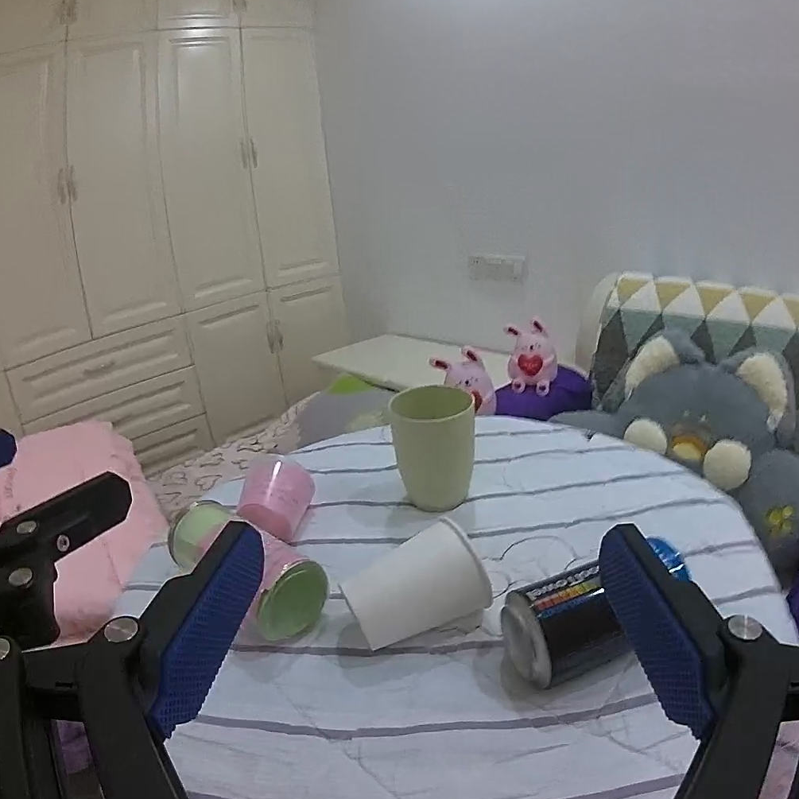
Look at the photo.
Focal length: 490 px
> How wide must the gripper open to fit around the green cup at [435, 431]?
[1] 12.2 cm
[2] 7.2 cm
2
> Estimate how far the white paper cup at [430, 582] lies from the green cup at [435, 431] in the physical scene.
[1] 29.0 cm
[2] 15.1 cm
2
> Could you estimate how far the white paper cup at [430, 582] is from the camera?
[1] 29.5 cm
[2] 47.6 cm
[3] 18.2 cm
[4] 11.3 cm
1
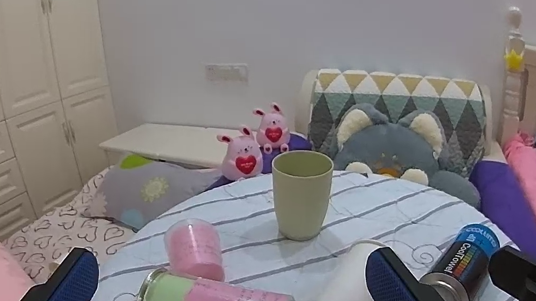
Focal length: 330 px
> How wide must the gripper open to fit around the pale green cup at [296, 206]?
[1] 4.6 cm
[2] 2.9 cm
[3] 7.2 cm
3
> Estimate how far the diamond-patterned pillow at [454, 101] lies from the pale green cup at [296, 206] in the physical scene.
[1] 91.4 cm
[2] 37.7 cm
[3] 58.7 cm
1
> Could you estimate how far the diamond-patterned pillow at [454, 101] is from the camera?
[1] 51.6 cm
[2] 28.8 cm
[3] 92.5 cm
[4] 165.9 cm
3
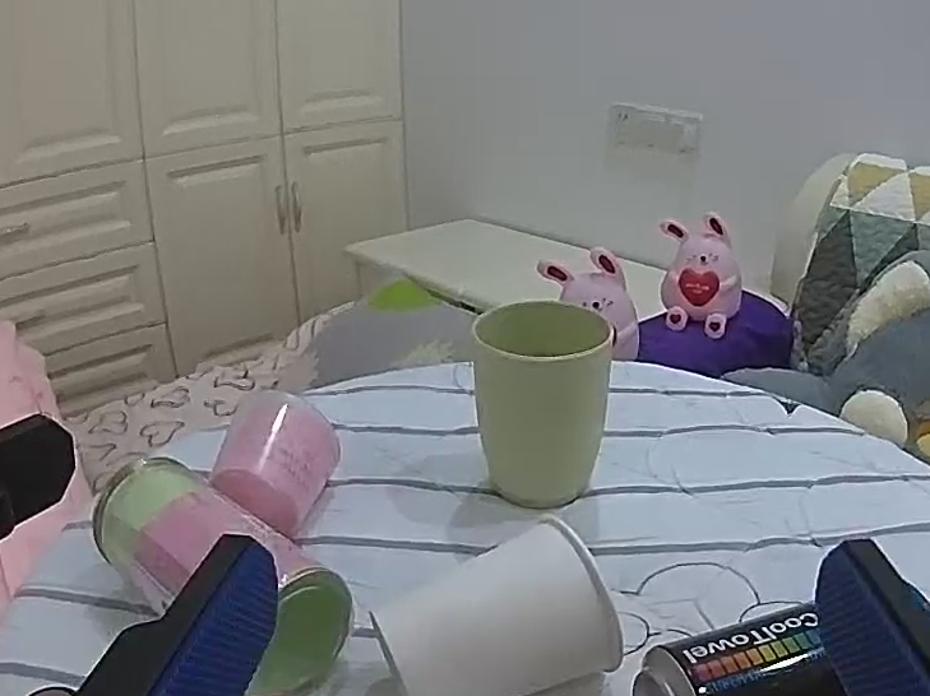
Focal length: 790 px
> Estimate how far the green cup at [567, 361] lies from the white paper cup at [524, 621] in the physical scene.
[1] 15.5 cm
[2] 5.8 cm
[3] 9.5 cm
1
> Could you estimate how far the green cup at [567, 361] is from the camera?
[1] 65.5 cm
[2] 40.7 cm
2
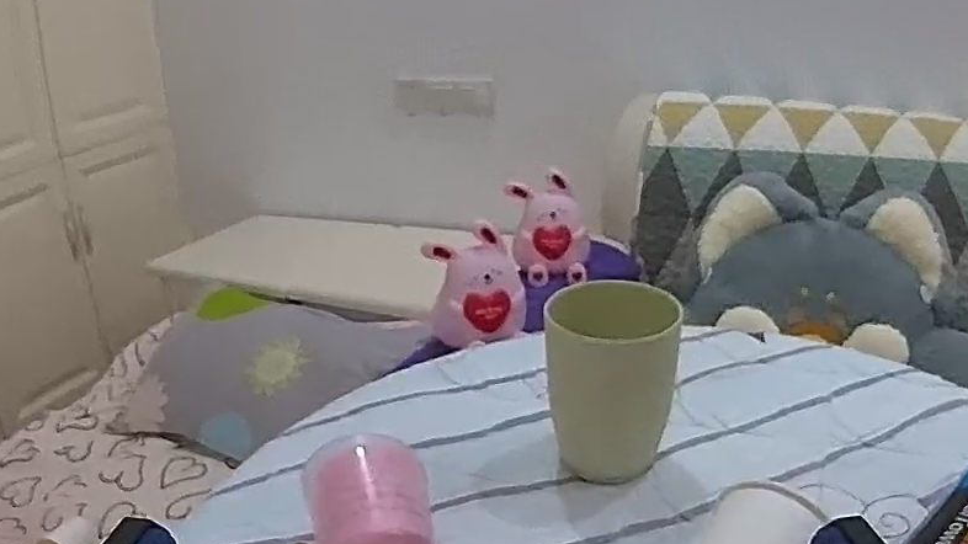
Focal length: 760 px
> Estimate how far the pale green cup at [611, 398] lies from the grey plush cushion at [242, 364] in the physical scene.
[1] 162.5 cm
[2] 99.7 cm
2
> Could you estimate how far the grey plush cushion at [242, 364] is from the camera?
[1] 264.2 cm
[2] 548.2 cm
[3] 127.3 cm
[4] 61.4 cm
3
